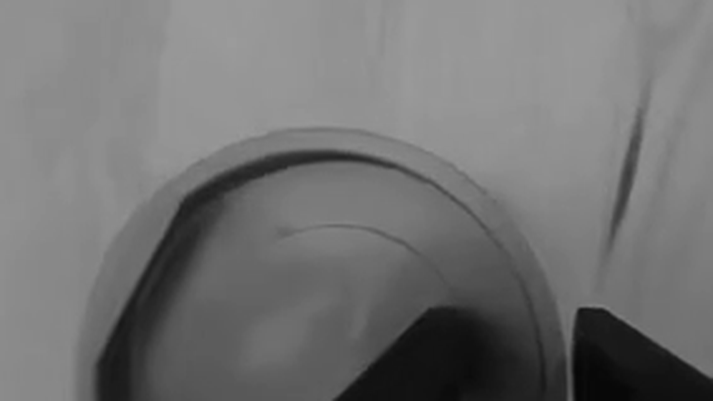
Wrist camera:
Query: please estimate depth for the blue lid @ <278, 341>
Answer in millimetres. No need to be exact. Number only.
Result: 105
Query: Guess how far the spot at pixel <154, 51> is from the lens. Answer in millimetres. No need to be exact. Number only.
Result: 173
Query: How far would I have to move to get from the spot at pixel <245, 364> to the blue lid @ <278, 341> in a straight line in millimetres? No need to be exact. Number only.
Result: 5
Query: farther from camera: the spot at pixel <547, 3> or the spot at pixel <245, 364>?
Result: spot at pixel <547, 3>
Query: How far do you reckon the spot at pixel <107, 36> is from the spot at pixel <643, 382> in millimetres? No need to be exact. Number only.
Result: 136
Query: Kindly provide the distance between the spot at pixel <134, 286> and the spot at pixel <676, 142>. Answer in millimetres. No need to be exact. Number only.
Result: 99
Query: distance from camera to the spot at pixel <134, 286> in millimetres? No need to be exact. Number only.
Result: 105
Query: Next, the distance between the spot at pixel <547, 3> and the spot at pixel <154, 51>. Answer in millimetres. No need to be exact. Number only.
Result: 81
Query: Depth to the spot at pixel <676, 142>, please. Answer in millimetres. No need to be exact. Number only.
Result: 147
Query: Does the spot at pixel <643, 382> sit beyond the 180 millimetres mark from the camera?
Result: nope
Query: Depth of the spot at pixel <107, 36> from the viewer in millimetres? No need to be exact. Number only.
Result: 175
